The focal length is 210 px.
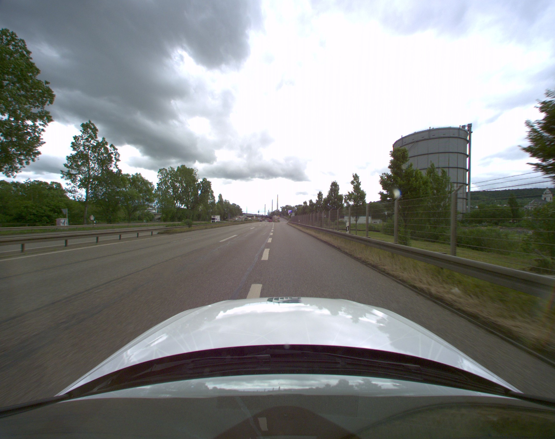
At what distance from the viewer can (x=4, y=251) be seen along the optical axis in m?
10.4

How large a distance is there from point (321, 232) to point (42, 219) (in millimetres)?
41637

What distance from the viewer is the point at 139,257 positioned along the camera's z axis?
859 centimetres

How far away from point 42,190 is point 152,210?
23.7 meters

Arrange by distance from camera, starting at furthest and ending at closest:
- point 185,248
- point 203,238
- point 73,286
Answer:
1. point 203,238
2. point 185,248
3. point 73,286

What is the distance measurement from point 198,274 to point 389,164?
12424 mm

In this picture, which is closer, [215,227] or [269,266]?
[269,266]

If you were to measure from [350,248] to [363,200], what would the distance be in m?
11.4

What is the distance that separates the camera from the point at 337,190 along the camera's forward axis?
27.9 m

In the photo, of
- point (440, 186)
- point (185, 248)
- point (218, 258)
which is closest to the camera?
point (218, 258)

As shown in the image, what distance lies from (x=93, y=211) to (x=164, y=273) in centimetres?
5252

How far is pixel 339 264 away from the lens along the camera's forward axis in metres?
6.87

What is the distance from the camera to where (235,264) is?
7.14m

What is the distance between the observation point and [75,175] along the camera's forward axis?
38.5 m

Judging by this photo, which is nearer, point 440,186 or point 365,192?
point 365,192

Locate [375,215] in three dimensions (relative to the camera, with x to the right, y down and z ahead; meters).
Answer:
(4.25, -0.10, 9.34)

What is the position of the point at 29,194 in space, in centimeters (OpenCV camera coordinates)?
(-4153, -382, 3423)

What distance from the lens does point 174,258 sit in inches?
322

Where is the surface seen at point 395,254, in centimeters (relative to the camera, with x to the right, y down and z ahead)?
(364, 114, 665)

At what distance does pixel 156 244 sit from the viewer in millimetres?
13420

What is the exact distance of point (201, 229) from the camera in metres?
30.5

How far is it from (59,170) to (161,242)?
3948 cm
